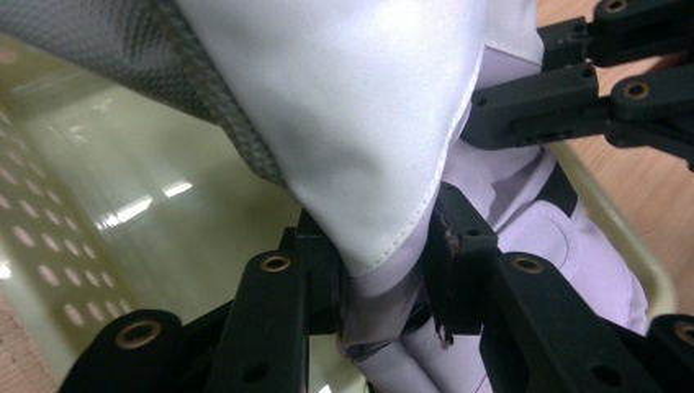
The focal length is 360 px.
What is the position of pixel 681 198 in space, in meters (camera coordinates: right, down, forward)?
(0.298, 0.002, 0.315)

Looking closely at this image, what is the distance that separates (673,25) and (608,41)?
0.017 m

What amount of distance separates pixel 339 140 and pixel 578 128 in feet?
0.260

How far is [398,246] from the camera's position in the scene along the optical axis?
2.89 inches

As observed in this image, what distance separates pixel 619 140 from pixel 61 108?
0.243 meters

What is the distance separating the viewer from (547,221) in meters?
0.108

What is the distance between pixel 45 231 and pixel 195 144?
85 mm

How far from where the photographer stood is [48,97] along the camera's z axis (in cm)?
18.3

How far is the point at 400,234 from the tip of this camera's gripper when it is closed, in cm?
4.1

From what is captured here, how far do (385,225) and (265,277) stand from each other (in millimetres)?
25

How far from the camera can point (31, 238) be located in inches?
4.72

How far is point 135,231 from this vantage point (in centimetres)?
17.8

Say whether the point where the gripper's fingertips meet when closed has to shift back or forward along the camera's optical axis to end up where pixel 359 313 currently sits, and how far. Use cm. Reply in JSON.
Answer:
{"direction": "back", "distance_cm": 2.8}

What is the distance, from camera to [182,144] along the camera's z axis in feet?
0.648

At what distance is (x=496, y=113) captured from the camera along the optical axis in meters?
0.106

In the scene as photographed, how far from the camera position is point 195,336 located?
64mm

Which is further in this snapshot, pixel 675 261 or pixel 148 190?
pixel 675 261

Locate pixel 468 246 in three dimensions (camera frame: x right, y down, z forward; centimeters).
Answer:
(2.4, 1.0, 6.9)

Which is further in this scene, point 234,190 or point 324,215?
point 234,190

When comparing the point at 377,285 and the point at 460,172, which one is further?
the point at 460,172

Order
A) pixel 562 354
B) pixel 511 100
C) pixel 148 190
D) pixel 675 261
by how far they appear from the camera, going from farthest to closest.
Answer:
pixel 675 261 → pixel 148 190 → pixel 511 100 → pixel 562 354

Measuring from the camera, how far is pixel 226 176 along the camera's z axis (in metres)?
0.200

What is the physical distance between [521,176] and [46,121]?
0.737ft

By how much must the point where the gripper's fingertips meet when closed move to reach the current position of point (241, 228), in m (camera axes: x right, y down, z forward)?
(-0.067, 0.010, 0.080)

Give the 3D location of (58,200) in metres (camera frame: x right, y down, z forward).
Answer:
(-0.131, 0.002, 0.160)

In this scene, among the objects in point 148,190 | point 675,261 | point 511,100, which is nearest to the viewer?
point 511,100

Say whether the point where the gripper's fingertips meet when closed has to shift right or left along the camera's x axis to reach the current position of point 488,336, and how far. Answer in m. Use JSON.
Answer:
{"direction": "right", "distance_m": 0.019}
